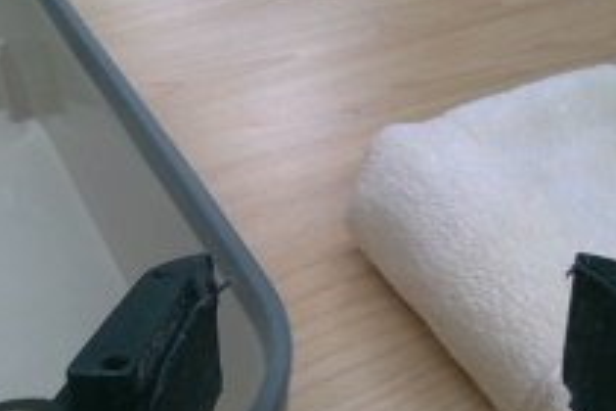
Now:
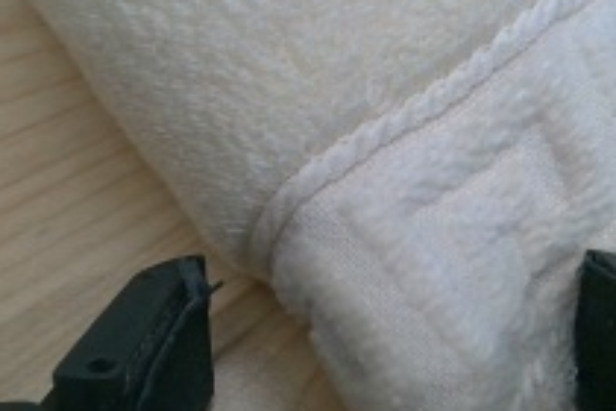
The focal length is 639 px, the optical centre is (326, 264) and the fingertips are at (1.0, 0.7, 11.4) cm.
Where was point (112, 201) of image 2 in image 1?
[432, 397]
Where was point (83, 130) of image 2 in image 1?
[412, 356]
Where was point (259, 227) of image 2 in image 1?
[532, 399]
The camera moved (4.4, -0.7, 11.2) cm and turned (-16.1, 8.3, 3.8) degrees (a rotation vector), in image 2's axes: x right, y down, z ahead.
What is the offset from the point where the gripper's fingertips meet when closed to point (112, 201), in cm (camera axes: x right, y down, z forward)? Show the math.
Same point in image 1: (432, 397)
Lens distortion: small
Corrected for the turn = (432, 397) rotated by (16.1, -8.3, -3.8) degrees = (339, 211)
Disparity in x = 339 - 112 = 227 px
Pixels from centre = 339 - 326 = 13 px
Depth = (focal length · move right - pixels from centre · move ahead) / disparity = (639 · 4.4 - 13 · 11.2) / 227 = (2811.6 - 145.6) / 227 = 2666 / 227 = 11.7 cm
Right of the camera = (x - centre x) · depth / focal length = (112 - 326) · 11.7 / 639 = -3.9 cm
Down from the camera = (y - centre y) · depth / focal length = (201 - 264) · 11.7 / 639 = -1.2 cm
Offset = (right, down, depth) - fingertips = (-3.9, -1.2, 11.7) - (1.0, 0.7, 11.4) = (-4.9, -1.9, 0.3) cm
Would the fingertips close on that exact spot? maybe
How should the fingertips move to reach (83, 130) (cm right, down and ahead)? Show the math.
Same point in image 1: (412, 356)
Lens distortion: small
Corrected for the turn = (412, 356) rotated by (16.1, -8.3, -3.8) degrees = (318, 172)
Disparity in x = 318 - 83 = 235 px
Pixels from centre = 318 - 326 = -8 px
Depth = (focal length · move right - pixels from centre · move ahead) / disparity = (639 · 4.4 - (-8) · 11.2) / 235 = (2811.6 - (-89.6)) / 235 = 2901.2 / 235 = 12.3 cm
Right of the camera = (x - centre x) · depth / focal length = (83 - 326) · 12.3 / 639 = -4.7 cm
Down from the camera = (y - centre y) · depth / focal length = (130 - 264) · 12.3 / 639 = -2.6 cm
Offset = (right, down, depth) - fingertips = (-4.7, -2.6, 12.3) - (1.0, 0.7, 11.4) = (-5.7, -3.3, 0.9) cm
Would the fingertips close on that exact spot? no
